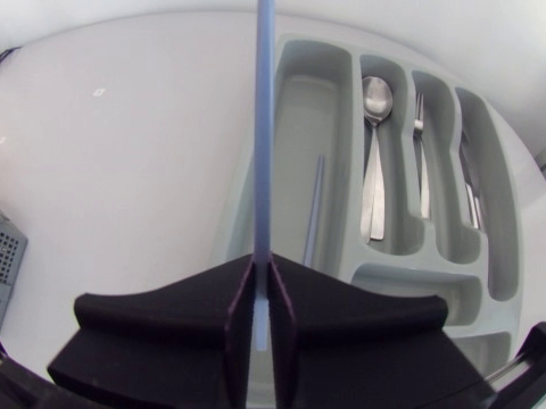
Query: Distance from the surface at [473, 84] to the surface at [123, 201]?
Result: roughly 68 cm
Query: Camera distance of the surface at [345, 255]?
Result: Approximately 16 cm.
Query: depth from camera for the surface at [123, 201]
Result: The depth is 22 cm.
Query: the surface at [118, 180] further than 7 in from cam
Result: Yes
